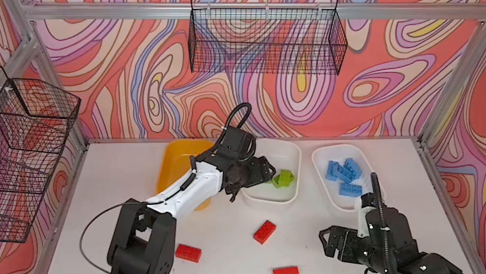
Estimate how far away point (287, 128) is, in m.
1.270
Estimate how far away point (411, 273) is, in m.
0.571
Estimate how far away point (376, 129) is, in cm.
128.3
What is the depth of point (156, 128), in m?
1.250
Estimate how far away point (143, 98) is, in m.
1.162
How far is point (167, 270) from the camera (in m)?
0.604
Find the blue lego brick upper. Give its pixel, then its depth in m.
(334, 171), 1.114 m
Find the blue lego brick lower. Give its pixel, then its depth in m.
(348, 174), 1.116 m
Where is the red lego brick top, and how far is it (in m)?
(262, 235), 0.990 m
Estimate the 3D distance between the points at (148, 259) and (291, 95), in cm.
78.5
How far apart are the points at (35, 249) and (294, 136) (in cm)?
88.7
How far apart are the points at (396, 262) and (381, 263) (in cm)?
4.4
